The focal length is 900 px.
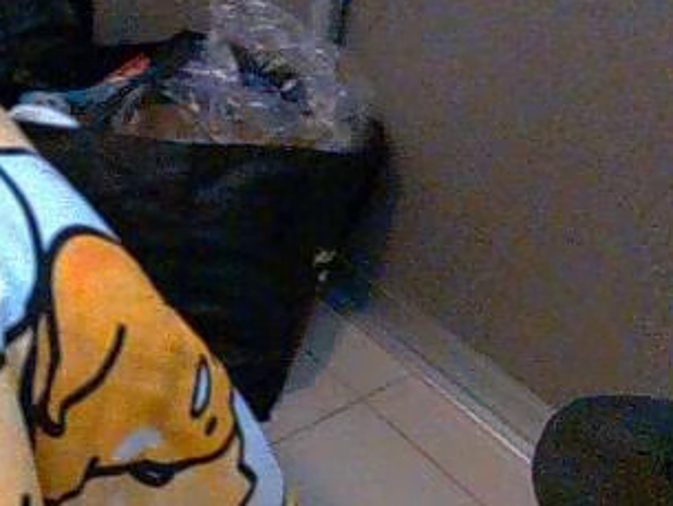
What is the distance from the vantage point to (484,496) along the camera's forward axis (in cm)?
104.5

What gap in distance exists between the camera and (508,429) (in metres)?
1.124

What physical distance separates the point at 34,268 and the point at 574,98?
2.340 feet

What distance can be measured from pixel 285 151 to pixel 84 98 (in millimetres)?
281

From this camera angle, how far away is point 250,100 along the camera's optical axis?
1.040m

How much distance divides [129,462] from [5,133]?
0.525ft

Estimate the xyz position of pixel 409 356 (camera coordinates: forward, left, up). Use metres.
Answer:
(1.208, -0.095, -0.140)

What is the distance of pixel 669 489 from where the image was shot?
8.4 cm

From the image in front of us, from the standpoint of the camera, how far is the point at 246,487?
45.2cm

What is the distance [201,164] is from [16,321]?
647mm

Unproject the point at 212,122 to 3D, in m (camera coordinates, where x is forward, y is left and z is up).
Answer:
(1.022, 0.141, 0.145)

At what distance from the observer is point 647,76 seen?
88.7 cm

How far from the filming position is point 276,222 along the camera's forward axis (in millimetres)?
1015

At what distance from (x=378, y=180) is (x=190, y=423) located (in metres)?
0.747

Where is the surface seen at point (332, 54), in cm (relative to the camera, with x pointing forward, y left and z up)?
(107.7, 0.8, 22.7)

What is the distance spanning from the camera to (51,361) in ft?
1.109

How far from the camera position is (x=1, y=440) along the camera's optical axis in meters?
0.310
